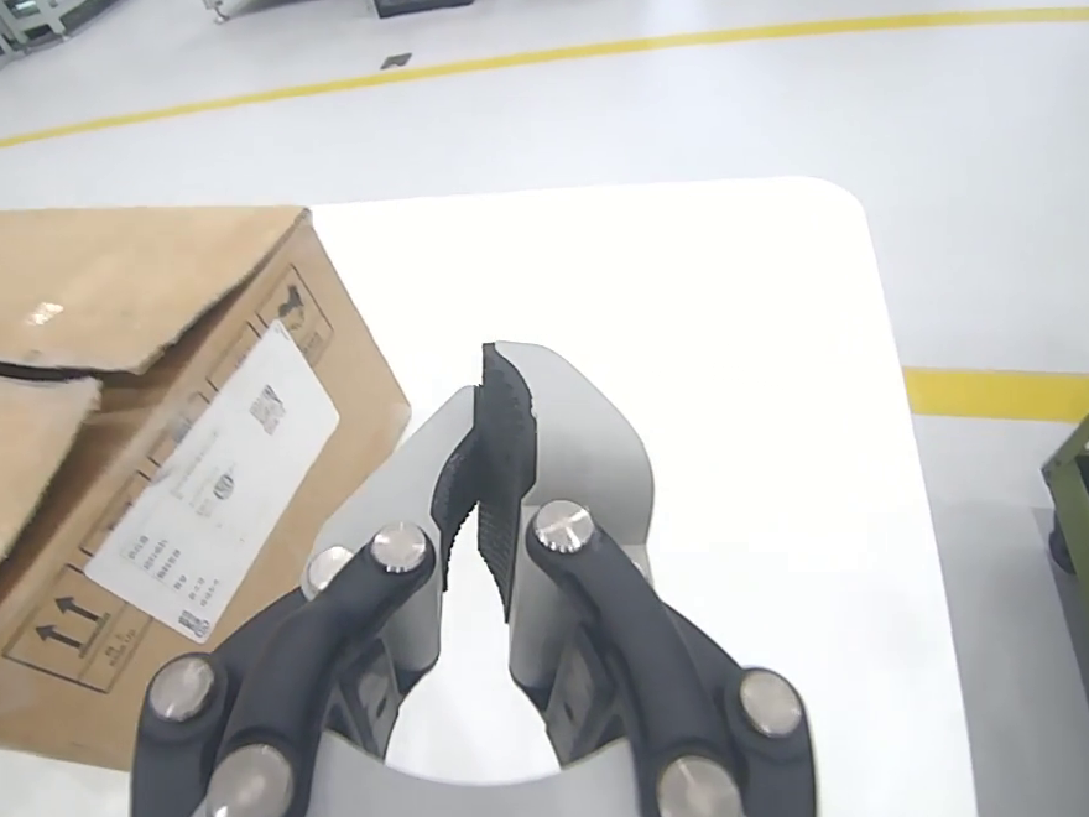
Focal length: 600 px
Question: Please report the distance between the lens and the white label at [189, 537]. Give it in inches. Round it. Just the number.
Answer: 10

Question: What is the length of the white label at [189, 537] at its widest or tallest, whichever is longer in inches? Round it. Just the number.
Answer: 5

